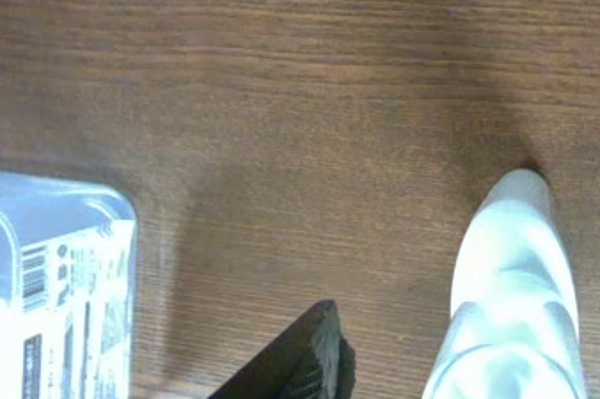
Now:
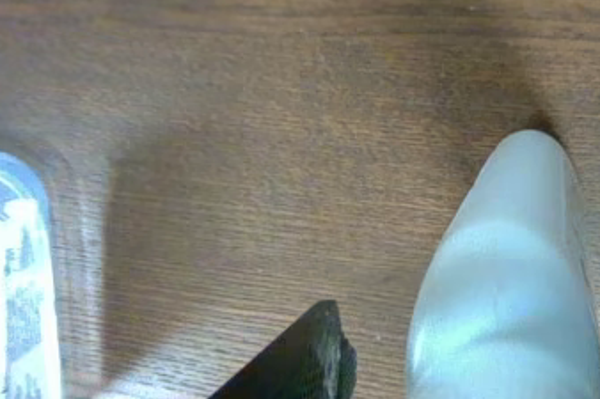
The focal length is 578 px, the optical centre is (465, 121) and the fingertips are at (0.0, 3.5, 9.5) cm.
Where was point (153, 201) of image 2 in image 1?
[223, 226]
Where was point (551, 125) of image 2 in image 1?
[538, 167]
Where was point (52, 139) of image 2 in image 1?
[145, 175]
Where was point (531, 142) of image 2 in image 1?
[524, 177]
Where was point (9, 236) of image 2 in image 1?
[112, 249]
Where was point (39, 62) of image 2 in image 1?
[142, 115]
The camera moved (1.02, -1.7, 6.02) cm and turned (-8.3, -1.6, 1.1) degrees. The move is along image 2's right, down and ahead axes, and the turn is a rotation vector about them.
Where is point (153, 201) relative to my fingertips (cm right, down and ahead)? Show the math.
Same point in image 1: (223, 226)
Lens distortion: small
Without the rotation = (223, 226) rotated by (8.3, 1.6, -1.1) degrees = (247, 145)
Disparity in x = 247 − 153 = 94 px
Pixels from centre = 247 − 465 = -218 px
Depth = (focal length × move right − pixels from centre × move ahead) ÷ disparity = (578 × 1.02 − (-218) × 6.02) ÷ 94 = (589.56 − (-1312.36)) ÷ 94 = 1901.92 ÷ 94 = 20.2 cm
Right of the camera = (x − centre x) × depth ÷ focal length = (153 − 465) × 20.2 ÷ 578 = -10.9 cm
Down from the camera = (y − centre y) × depth ÷ focal length = (201 − 121) × 20.2 ÷ 578 = 2.8 cm
Offset = (right, down, depth) − fingertips = (-10.9, 2.8, 20.2) − (0.0, 3.5, 9.5) = (-10.9, -0.7, 10.7) cm
Between the fingers? no
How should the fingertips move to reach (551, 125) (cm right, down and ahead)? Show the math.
Same point in image 1: (538, 167)
Lens distortion: small
Without the rotation = (538, 167) rotated by (8.3, 1.6, -1.1) degrees = (554, 82)
Disparity in y = 82 − 125 = -43 px
Pixels from centre = 82 − 121 = -39 px
Depth = (focal length × move down − pixels from centre × move ahead) ÷ disparity = (578 × (-1.7) − (-39) × 6.02) ÷ (-43) = (-982.6 − (-234.78)) ÷ (-43) = -747.82 ÷ (-43) = 17.4 cm
Right of the camera = (x − centre x) × depth ÷ focal length = (551 − 465) × 17.4 ÷ 578 = 2.6 cm
Down from the camera = (y − centre y) × depth ÷ focal length = (125 − 121) × 17.4 ÷ 578 = 0.1 cm
Offset = (right, down, depth) − fingertips = (2.6, 0.1, 17.4) − (0.0, 3.5, 9.5) = (2.6, -3.4, 7.9) cm
Between the fingers? no
